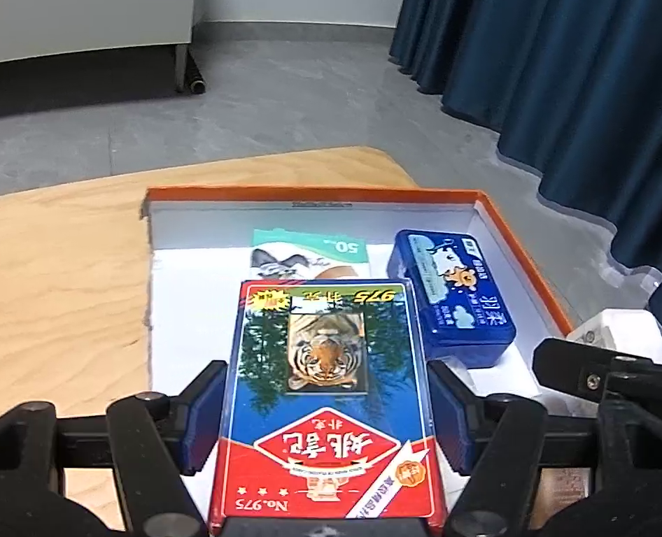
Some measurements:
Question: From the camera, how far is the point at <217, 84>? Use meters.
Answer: 1.383 meters.

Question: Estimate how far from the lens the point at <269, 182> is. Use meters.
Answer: 0.418 meters.

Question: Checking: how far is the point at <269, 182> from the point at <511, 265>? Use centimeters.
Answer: 20.2 centimeters.

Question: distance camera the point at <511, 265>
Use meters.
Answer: 0.331 meters.

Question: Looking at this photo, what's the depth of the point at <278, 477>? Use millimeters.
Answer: 125 millimeters.

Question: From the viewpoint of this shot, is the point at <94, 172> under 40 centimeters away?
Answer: No.

